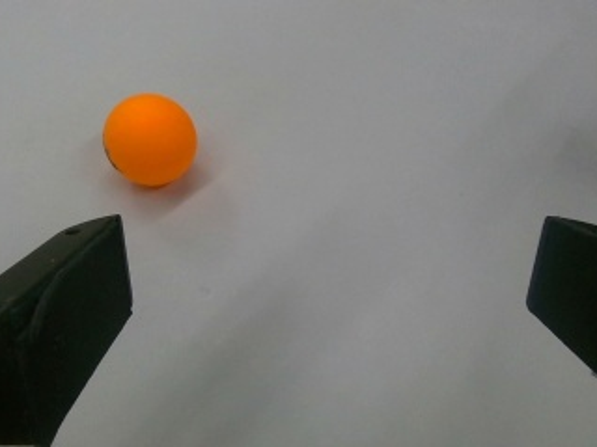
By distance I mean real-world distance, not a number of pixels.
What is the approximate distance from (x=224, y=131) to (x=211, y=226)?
60mm

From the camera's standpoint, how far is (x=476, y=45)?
287 millimetres

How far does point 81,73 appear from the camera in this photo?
22.5 cm

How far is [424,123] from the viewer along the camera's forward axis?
0.240 meters

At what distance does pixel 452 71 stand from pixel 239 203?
174 mm

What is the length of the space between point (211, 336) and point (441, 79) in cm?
21.4

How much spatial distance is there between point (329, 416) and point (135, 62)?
216 millimetres

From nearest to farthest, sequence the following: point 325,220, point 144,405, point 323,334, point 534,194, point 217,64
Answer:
point 144,405 < point 323,334 < point 325,220 < point 534,194 < point 217,64

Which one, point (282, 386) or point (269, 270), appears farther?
point (269, 270)

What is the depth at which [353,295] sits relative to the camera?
0.585 ft

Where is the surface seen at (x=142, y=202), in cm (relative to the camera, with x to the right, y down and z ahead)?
(-7.3, -1.0, 18.8)

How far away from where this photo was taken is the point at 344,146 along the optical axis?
22.3 cm

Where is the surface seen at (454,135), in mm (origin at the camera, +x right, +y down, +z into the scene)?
(91, -52, 239)

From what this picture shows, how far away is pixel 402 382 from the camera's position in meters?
0.162

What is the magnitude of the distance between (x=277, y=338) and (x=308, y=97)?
0.469 ft

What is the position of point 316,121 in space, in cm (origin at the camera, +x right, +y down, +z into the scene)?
(1.0, -5.7, 22.9)

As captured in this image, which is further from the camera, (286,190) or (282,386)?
(286,190)

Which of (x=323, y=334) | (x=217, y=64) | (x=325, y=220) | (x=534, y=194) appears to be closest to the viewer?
(x=323, y=334)

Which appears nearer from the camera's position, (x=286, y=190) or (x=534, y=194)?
(x=286, y=190)

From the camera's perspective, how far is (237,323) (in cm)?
16.5

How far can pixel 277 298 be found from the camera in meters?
0.173

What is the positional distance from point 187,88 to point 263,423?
0.179 meters

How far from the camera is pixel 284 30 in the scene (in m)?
0.269
